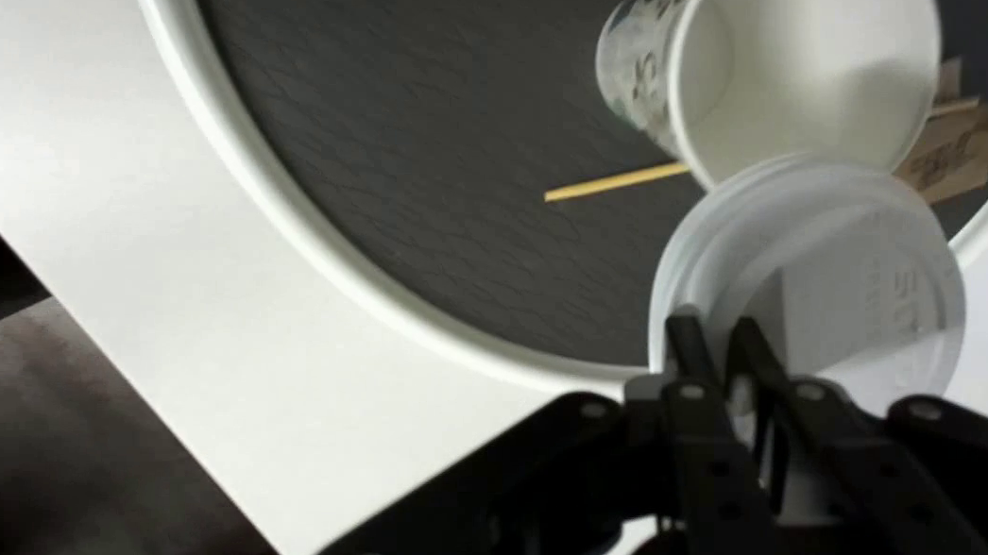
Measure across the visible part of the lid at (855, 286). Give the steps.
Real size: about 7.4 cm
Endpoints: (664, 249), (964, 307)
Apparent size = sqrt((964 - 664)^2 + (307 - 249)^2) = 306 px
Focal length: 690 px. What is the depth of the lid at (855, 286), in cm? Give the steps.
Distance from the camera = focal length * real size / apparent size = 690 * 7.4 / 306 = 16.7 cm
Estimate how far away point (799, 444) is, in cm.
11.4
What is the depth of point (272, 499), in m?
0.353
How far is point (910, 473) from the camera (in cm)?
9.7
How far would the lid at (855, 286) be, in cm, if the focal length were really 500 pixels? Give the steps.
Distance from the camera = focal length * real size / apparent size = 500 * 7.4 / 306 = 12.1 cm
